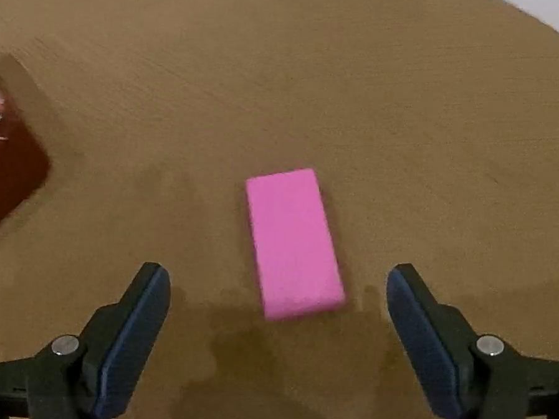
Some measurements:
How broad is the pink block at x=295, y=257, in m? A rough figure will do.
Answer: approx. 0.03 m
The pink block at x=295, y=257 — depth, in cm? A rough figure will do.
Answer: approx. 15 cm
